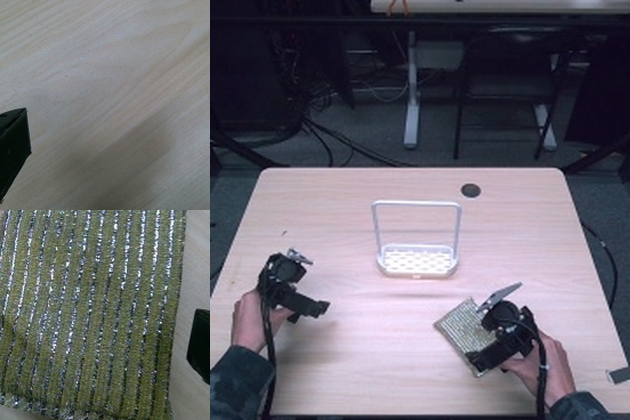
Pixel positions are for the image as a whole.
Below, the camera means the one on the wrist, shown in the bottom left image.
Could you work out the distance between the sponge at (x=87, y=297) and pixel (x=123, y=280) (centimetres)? roughly 1.9 centimetres
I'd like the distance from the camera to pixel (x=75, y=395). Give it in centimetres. roughly 11.3 centimetres
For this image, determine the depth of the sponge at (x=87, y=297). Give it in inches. roughly 4.7 inches
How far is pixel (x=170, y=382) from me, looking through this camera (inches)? roughly 5.0 inches
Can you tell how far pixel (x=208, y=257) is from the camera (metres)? roughly 0.135 metres
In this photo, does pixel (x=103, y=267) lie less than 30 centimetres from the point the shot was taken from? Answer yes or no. yes
